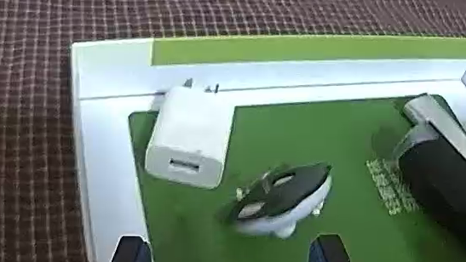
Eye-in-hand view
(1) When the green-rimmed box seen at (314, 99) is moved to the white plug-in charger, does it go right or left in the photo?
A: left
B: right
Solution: A
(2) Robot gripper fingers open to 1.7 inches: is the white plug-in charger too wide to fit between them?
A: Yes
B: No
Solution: B
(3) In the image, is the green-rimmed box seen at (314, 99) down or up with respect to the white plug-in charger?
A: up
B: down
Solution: A
